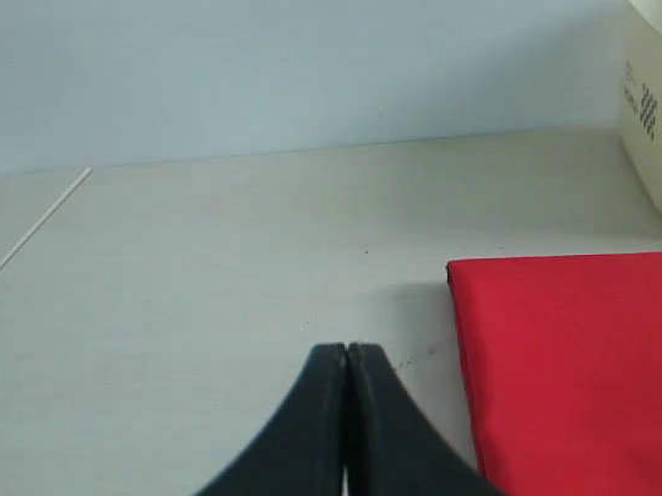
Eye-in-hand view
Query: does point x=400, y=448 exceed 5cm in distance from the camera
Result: yes
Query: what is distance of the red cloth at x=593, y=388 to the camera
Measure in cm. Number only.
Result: 34.2
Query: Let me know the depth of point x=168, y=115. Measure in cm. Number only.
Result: 69.1
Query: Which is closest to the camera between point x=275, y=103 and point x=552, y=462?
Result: point x=552, y=462
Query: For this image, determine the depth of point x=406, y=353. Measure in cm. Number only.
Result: 40.3
